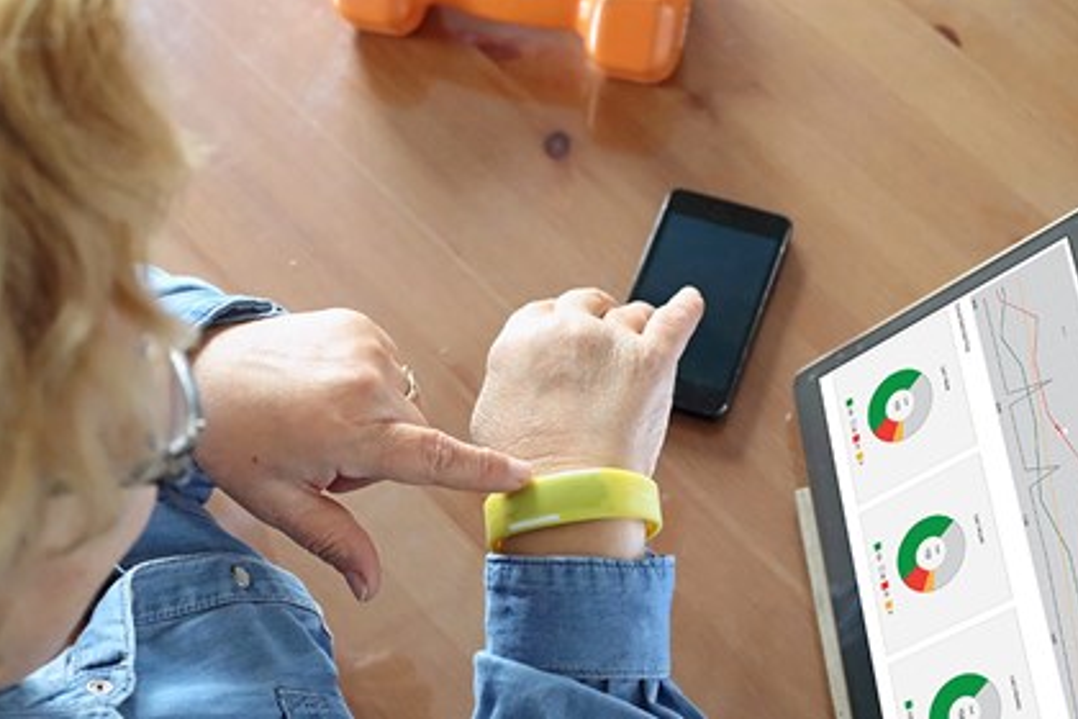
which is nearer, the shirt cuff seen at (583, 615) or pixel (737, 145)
shirt cuff seen at (583, 615)

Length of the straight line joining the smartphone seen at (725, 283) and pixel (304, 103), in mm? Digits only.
234

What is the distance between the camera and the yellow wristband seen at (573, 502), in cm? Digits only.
97.2

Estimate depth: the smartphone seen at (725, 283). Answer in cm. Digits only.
107.7

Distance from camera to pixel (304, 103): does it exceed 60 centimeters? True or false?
true

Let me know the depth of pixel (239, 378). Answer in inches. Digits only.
40.3

